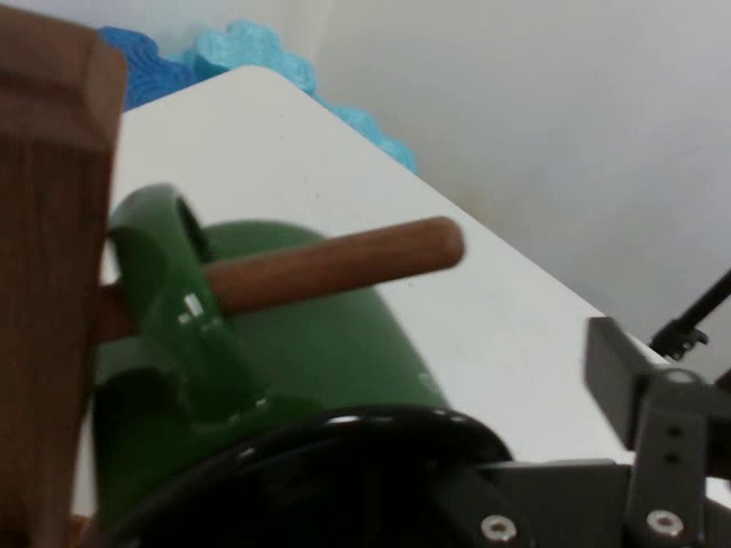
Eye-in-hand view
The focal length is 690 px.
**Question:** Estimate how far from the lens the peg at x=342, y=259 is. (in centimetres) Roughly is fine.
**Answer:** Close to 11 cm.

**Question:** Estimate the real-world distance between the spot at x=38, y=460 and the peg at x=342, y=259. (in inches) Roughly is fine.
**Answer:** About 3 in.

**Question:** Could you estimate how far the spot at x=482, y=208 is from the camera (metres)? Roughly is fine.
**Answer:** About 1.10 m.

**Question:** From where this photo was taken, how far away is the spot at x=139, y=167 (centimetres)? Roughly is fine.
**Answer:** The depth is 51 cm.

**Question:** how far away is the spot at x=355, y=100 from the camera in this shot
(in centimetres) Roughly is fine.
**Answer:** About 111 cm.

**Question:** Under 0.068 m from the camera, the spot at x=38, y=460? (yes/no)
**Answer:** no

